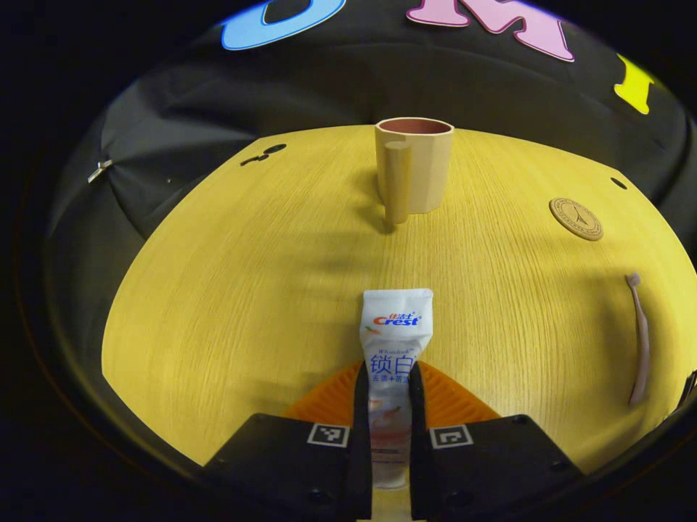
1. Point <217, 257> or point <343, 268>, which one's closer?
Point <343, 268>.
2. Taking depth into account, what's the distance between point <217, 257> and point <457, 308>?
10.0 inches.
3. In this picture, how far from the camera is point <450, 320>?
6.2 inches.
